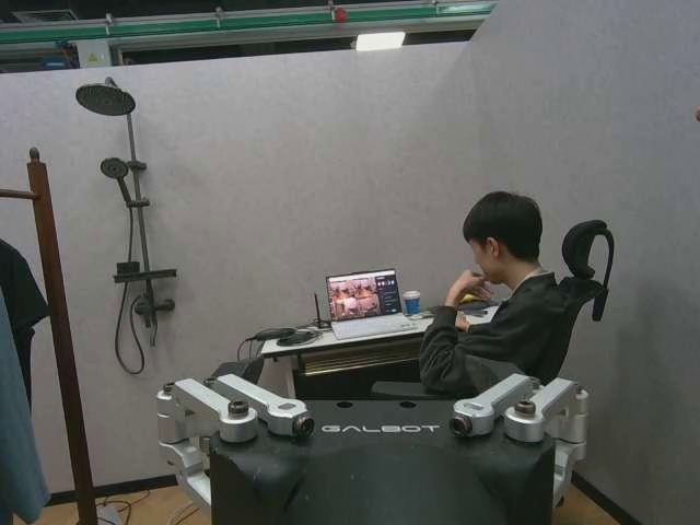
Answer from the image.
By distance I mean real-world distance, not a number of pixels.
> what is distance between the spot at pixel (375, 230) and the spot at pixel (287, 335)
The direct distance between the spot at pixel (375, 230) and the spot at pixel (287, 335) works out to 2.4 ft.
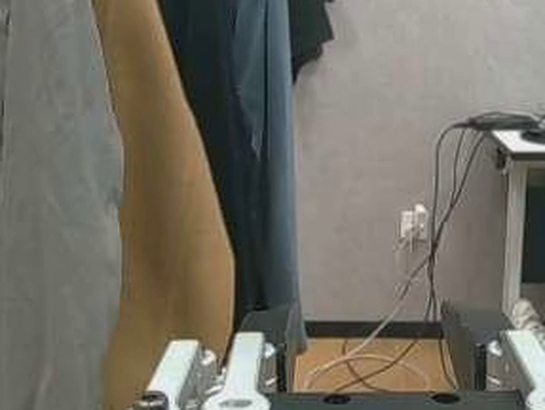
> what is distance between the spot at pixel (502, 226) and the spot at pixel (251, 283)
The direct distance between the spot at pixel (502, 226) and the spot at pixel (251, 283) works out to 4.9 ft.
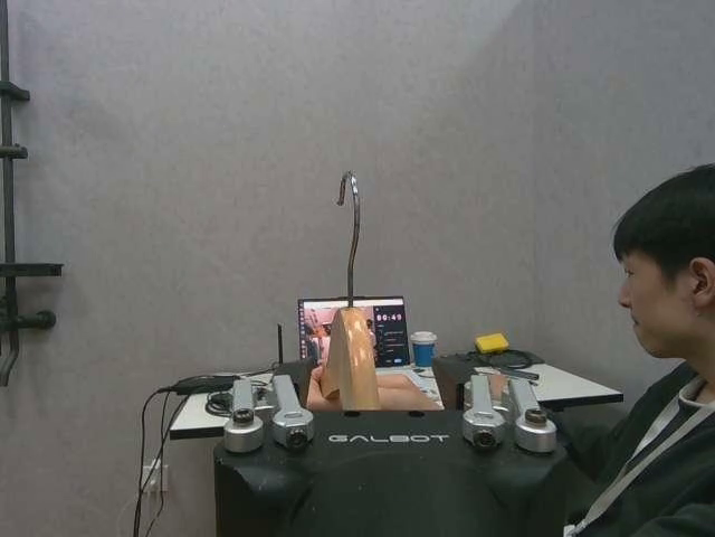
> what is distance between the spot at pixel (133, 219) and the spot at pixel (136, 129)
The direct distance between the spot at pixel (133, 219) and the spot at pixel (136, 129) works out to 1.0 ft.
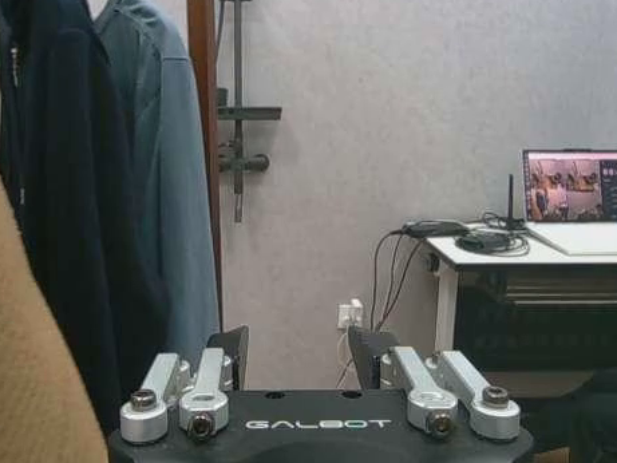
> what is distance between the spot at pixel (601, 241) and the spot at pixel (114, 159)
The direct distance between the spot at pixel (601, 241) and the spot at pixel (114, 159) works out to 4.8 ft.
